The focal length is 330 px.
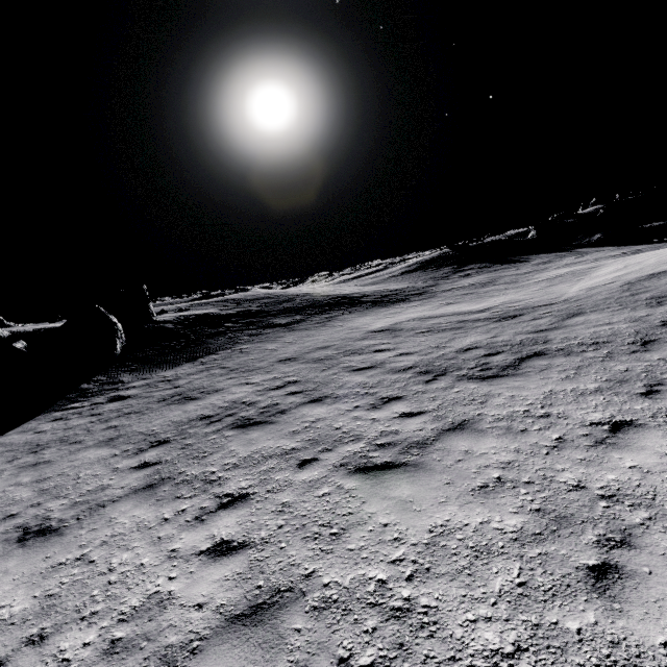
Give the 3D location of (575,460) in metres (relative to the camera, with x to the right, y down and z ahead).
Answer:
(3.15, 1.65, 4.34)

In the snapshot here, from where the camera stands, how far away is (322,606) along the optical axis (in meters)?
3.12

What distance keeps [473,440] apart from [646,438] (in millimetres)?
2150

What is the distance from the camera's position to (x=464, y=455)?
500 centimetres

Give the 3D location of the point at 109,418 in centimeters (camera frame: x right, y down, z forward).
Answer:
(-751, 285, 1120)

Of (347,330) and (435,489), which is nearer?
(435,489)

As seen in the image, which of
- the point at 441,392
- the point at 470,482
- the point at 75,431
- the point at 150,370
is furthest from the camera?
the point at 150,370

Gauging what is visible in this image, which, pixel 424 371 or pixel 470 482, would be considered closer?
pixel 470 482

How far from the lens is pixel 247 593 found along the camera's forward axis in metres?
3.44

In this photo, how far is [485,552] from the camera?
10.8 ft

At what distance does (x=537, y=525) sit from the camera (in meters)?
3.47

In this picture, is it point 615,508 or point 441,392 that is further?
point 441,392

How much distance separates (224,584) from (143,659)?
33.3 inches

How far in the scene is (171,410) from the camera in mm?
10711

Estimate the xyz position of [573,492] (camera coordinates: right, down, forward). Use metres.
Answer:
(2.74, 1.82, 3.81)

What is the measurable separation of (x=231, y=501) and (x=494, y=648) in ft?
12.8

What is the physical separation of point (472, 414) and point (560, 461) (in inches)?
75.1

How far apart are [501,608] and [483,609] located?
0.49 ft

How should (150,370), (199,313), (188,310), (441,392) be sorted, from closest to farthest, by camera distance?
(441,392), (150,370), (199,313), (188,310)

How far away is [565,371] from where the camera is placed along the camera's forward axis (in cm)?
723

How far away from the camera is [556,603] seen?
268 centimetres

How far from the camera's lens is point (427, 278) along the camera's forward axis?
105ft

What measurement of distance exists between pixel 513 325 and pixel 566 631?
11.0m
